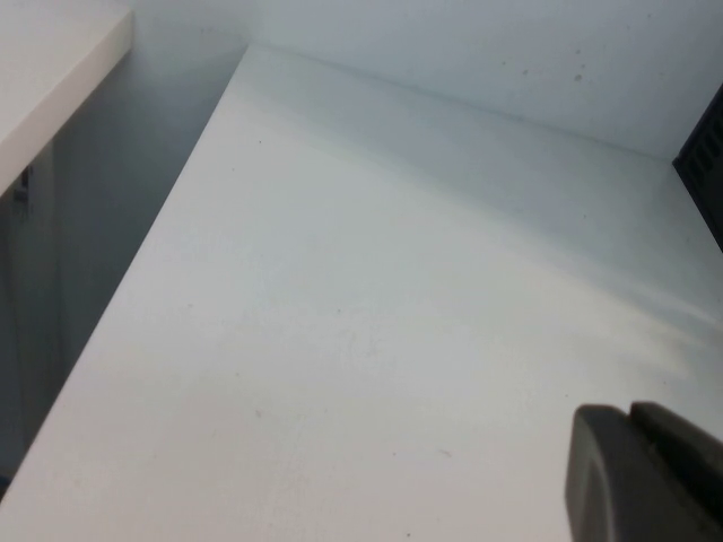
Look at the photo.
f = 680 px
As seen in the photo, which lies farther from the camera: the surface at (184,225) or the surface at (384,189)?
Looks like the surface at (384,189).
What is the depth value of the surface at (35,180)? Give it in cm.
It's 63.0 centimetres away.
Less than 6 centimetres from the camera: is that where the surface at (606,413) is? True or false?
False.
